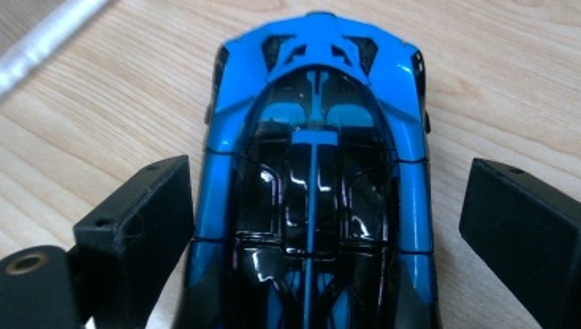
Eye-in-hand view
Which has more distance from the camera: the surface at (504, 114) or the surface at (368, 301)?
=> surface at (504, 114)
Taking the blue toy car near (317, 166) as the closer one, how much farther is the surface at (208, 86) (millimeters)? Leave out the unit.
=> 57
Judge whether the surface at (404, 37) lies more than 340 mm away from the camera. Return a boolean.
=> False
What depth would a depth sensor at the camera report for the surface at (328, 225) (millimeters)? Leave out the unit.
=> 75
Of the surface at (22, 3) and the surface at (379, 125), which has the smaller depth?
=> surface at (379, 125)
